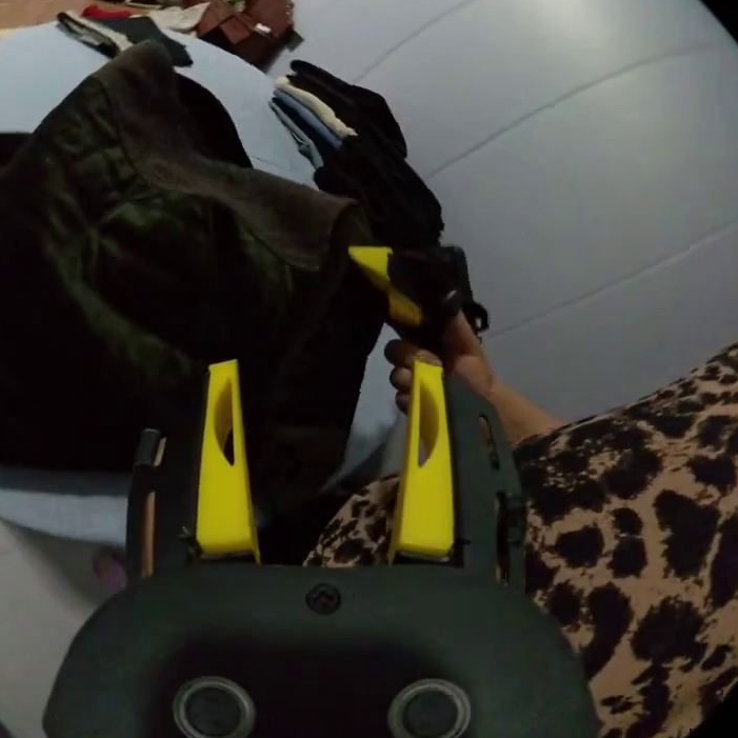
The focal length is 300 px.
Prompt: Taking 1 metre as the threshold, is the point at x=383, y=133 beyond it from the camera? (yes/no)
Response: No.

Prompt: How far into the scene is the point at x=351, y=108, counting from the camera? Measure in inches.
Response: The depth is 21.1 inches.

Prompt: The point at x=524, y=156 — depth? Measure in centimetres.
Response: It's 69.8 centimetres away.

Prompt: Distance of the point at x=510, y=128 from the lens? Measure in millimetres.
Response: The point at x=510, y=128 sits about 685 millimetres away.

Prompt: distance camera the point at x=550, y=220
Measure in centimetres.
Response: It's 73.0 centimetres away.

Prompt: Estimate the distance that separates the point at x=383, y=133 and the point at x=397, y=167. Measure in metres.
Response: About 0.138 metres, straight-line.

